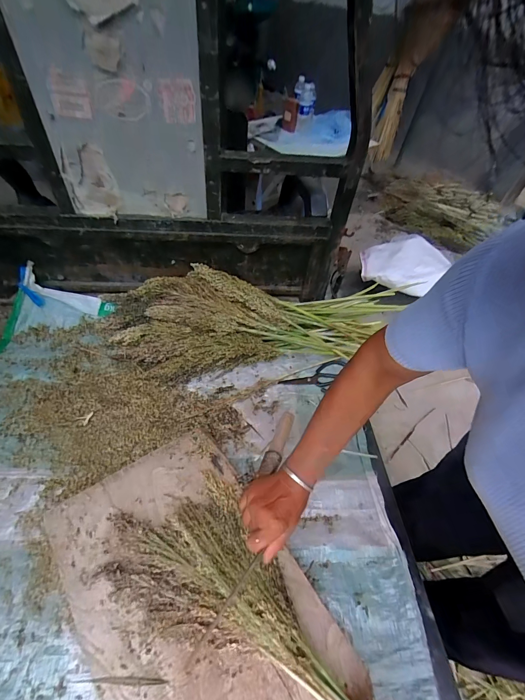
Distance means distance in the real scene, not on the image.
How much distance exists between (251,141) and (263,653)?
201.8cm

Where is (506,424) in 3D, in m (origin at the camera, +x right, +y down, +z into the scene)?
(0.211, 0.065, 0.281)

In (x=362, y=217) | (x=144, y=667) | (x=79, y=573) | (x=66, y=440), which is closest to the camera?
(x=144, y=667)

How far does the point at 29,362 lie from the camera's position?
2.568 ft

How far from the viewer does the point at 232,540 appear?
525 millimetres

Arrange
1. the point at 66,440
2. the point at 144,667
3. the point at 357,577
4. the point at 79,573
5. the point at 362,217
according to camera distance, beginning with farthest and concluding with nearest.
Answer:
the point at 362,217
the point at 66,440
the point at 357,577
the point at 79,573
the point at 144,667

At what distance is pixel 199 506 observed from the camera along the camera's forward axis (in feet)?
1.830

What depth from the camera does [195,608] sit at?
1.508ft

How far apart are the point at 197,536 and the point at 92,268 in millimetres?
704

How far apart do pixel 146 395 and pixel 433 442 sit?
3.795 ft

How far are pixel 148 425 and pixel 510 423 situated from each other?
0.623 meters

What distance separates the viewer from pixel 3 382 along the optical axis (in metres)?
0.740

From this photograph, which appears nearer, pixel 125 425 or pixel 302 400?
pixel 125 425

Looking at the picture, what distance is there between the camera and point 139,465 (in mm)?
602

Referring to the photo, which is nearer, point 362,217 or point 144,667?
point 144,667

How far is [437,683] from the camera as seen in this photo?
487 millimetres

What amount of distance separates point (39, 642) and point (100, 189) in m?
0.794

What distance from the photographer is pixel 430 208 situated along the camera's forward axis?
2.284m

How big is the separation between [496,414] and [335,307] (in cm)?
66.3

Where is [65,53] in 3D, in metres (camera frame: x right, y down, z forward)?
(-0.318, -0.479, 0.524)

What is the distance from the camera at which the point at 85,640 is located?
449 millimetres

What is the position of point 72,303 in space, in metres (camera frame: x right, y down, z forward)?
(-0.510, -0.124, 0.869)
